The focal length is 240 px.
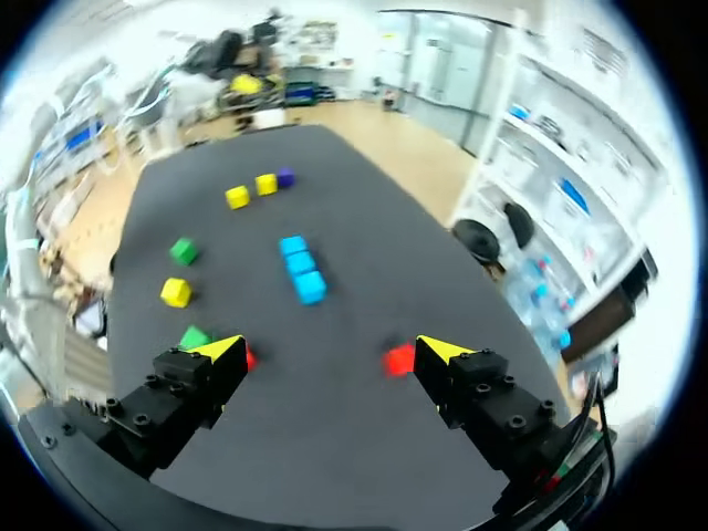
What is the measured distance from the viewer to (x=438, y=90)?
8.447 feet

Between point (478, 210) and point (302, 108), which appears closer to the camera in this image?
point (478, 210)

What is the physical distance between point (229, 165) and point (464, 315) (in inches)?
25.17

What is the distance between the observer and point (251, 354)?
26.5cm

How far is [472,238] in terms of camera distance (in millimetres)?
1047

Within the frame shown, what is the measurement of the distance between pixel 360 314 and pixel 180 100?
141.99 inches

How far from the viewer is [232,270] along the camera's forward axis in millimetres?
345

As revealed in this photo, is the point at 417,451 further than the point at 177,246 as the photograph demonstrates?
No

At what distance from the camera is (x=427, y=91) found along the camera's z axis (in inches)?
107.90

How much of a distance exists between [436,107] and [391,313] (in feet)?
12.117

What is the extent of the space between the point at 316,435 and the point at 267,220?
0.363 m

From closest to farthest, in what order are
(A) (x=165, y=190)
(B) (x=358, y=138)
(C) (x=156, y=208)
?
(C) (x=156, y=208) → (A) (x=165, y=190) → (B) (x=358, y=138)

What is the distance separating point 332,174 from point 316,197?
0.105 meters

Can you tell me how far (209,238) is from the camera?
38.0 cm

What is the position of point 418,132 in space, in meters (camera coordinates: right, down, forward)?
(1.171, -1.850, 2.945)

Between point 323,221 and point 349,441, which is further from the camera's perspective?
point 323,221

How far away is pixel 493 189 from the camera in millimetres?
1334

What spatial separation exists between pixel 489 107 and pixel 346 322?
10.914ft

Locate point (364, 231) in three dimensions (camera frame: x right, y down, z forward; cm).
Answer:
(4.7, -4.8, 43.1)

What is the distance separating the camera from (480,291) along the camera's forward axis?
1.212 ft

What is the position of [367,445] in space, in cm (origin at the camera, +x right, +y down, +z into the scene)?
(3.4, 22.1, 20.8)

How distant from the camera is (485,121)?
2.263 metres

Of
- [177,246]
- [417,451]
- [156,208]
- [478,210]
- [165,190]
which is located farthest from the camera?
[478,210]
